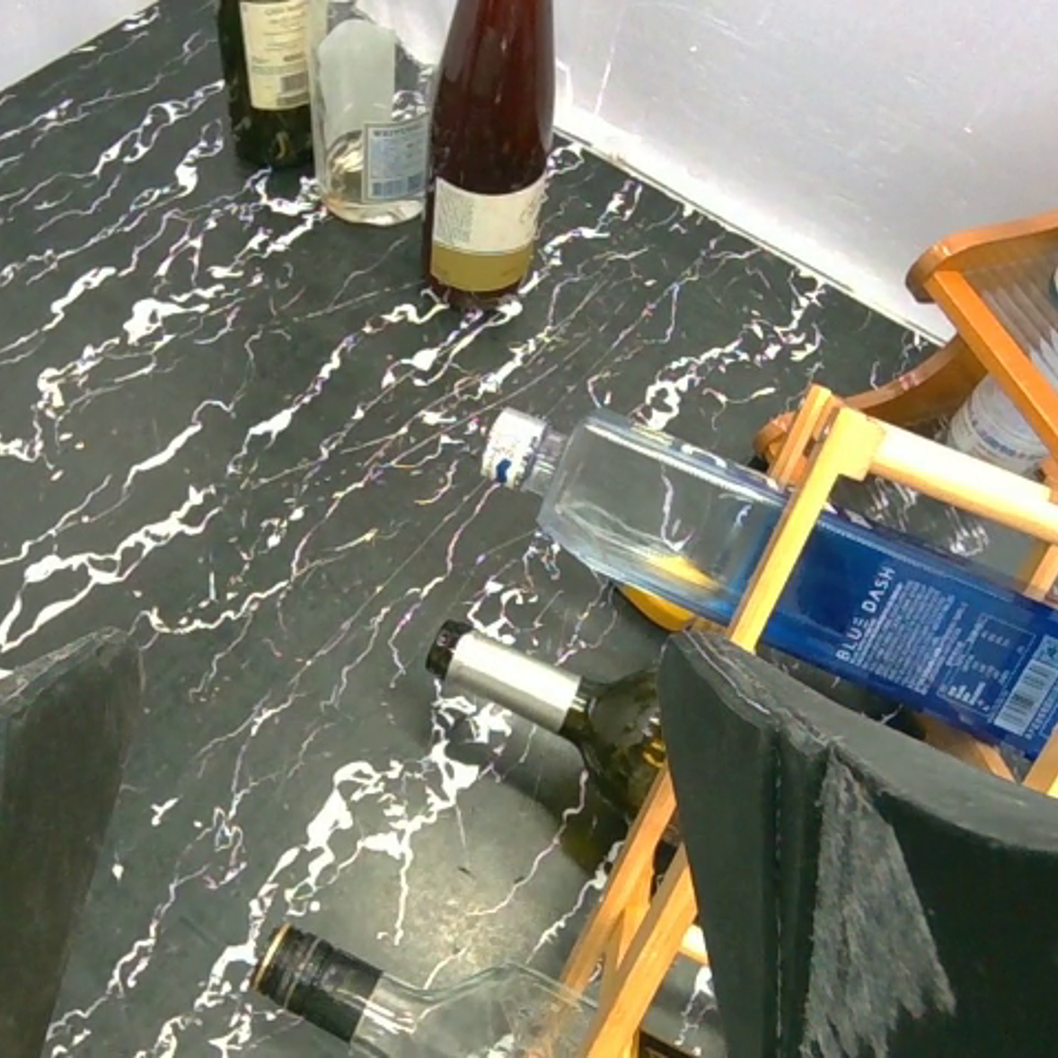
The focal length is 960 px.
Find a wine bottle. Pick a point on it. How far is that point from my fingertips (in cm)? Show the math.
Where the fingertips would meet: at (400, 652), depth ≈ 14.9 cm
Wine bottle: at (492, 109), depth ≈ 52.9 cm
Ahead = object depth - fingertip depth = 52.9 - 14.9 = 38.0 cm
Right of the fingertips ≈ 3.1 cm
Down from the fingertips ≈ -25.6 cm
Distance = √(ahead² + right² + down²) = √(38.0² + 3.1² + (-25.6)²) = 45.9 cm
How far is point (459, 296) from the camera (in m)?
0.66
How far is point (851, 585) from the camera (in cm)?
37.8
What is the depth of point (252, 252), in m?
0.67
